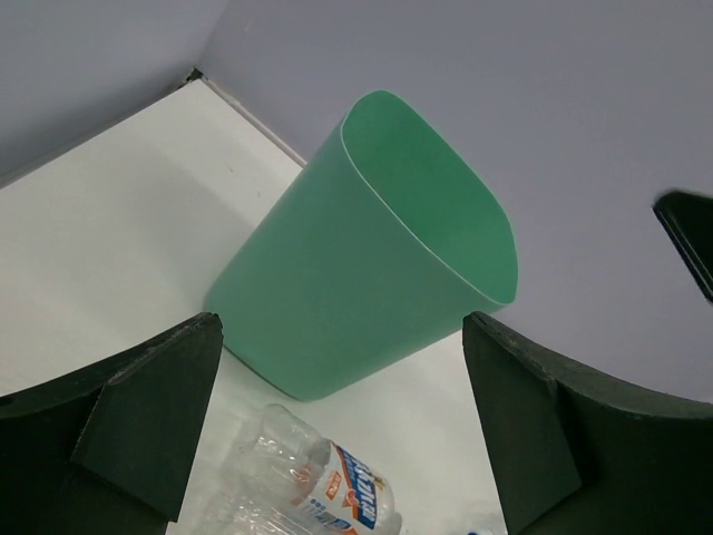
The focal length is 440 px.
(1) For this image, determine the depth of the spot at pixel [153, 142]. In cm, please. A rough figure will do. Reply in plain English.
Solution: The camera is separated from the spot at pixel [153, 142] by 55 centimetres.
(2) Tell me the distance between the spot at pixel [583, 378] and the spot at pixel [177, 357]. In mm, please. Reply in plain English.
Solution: The direct distance between the spot at pixel [583, 378] and the spot at pixel [177, 357] works out to 97 millimetres.
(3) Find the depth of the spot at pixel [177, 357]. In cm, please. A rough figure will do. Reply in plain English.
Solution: In this image, the depth of the spot at pixel [177, 357] is roughly 11 centimetres.
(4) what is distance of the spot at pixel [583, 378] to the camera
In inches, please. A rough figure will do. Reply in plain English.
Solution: Relative to the camera, the spot at pixel [583, 378] sits at a depth of 3 inches.
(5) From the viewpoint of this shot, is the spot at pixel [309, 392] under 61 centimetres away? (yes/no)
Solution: Yes.
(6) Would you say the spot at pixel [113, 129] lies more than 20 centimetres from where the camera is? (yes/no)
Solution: Yes.
